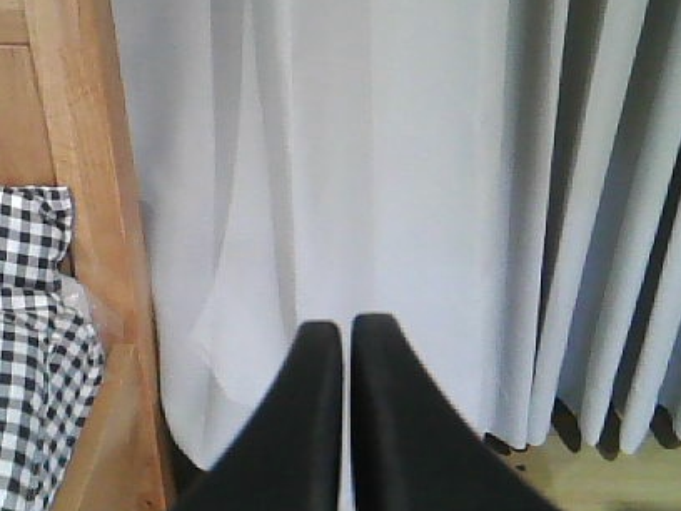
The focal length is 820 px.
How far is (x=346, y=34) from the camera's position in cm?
83.1

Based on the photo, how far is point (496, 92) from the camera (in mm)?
864

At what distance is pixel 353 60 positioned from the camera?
84.9cm

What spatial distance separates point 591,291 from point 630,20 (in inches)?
16.48

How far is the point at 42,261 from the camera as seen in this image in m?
0.825

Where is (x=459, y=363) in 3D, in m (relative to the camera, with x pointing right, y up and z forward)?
(0.145, -0.130, 1.024)

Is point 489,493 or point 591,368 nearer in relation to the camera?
point 489,493

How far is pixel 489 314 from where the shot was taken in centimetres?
99.7

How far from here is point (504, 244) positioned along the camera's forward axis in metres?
1.088

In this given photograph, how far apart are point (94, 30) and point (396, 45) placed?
30.3cm

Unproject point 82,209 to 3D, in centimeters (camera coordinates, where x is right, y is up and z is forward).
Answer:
(-26.0, 4.6, 83.8)

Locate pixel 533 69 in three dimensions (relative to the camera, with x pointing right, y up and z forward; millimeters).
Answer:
(226, 218, 955)

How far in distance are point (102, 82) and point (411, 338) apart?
46.9 centimetres

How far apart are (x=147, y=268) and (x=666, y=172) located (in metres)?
0.643

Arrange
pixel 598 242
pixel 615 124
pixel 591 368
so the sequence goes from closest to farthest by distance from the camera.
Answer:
pixel 615 124 < pixel 598 242 < pixel 591 368

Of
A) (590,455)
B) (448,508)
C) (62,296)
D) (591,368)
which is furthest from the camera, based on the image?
(590,455)

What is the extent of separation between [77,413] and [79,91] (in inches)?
11.78

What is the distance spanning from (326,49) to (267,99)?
82mm

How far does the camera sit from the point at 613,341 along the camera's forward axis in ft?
3.925

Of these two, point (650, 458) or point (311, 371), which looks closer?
point (311, 371)

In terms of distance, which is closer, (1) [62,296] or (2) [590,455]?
(1) [62,296]

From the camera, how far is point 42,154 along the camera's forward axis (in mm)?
811

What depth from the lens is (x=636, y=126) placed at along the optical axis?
104.3 centimetres
